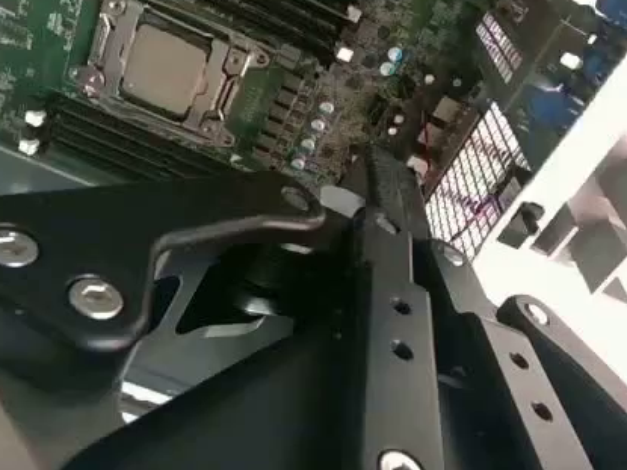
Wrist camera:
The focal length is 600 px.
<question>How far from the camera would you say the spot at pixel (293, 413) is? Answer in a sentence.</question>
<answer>I'd estimate 7.8 centimeters.</answer>
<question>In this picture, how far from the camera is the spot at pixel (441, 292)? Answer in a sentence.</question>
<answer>Its depth is about 11.7 centimeters.</answer>
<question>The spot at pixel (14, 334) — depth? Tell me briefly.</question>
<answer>7.1 centimeters, roughly.</answer>
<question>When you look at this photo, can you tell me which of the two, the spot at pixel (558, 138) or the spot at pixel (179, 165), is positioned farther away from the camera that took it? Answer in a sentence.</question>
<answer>The spot at pixel (179, 165) is further away.</answer>
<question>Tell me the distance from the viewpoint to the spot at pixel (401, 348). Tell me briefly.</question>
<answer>Close to 8.9 centimeters.</answer>
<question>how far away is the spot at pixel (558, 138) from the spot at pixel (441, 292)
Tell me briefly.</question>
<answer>Best guess: 10.6 centimeters.</answer>
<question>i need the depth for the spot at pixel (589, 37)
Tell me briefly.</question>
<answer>Somewhere near 21.1 centimeters.</answer>
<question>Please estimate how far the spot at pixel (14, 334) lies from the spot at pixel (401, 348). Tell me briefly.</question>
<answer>About 5.1 centimeters, straight-line.</answer>
